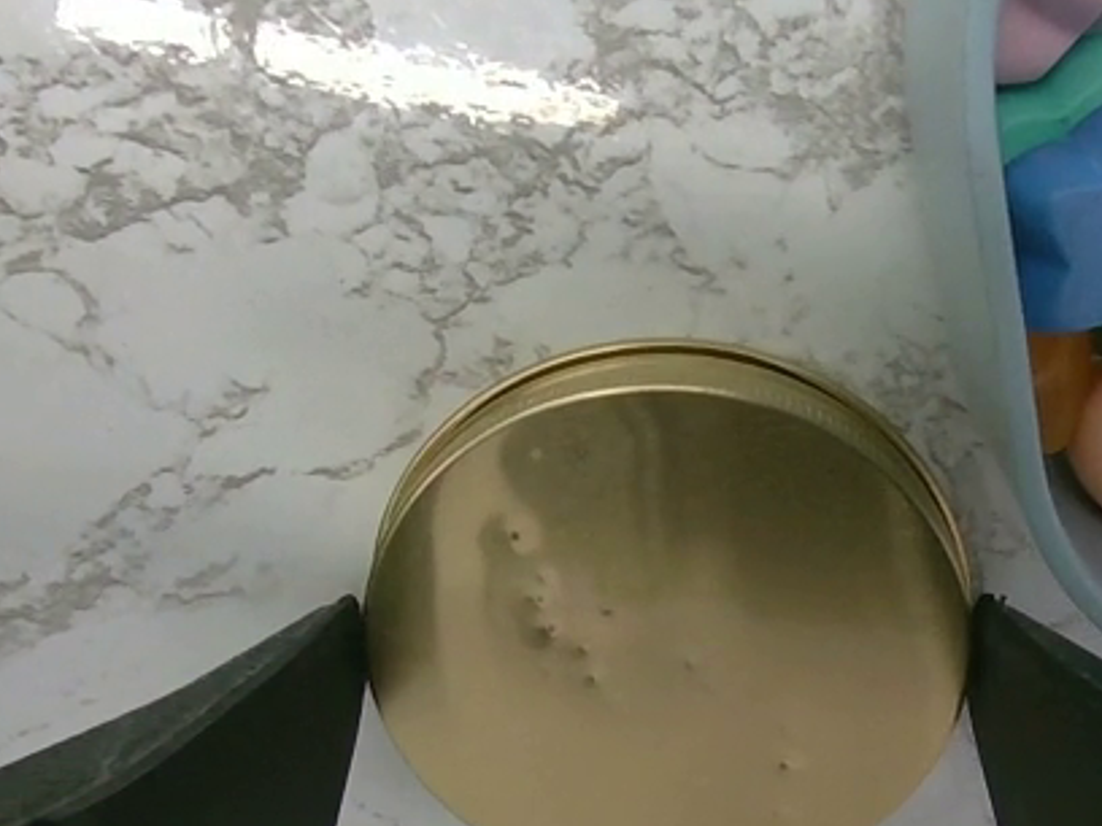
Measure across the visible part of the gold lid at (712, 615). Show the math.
Actual span ≈ 7.9 cm
Endpoints: (365, 615), (968, 615)
Span in pixels = 968 − 365 = 603 px
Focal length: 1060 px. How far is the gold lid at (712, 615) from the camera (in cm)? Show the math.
Distance from the camera = focal length × actual span ÷ span in pixels = 1060 × 7.9 ÷ 603 = 13.9 cm
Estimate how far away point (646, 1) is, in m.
0.118
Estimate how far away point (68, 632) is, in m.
0.158
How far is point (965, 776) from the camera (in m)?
0.165
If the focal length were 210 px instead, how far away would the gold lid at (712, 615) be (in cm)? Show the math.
Distance from the camera = focal length × actual span ÷ span in pixels = 210 × 7.9 ÷ 603 = 2.8 cm
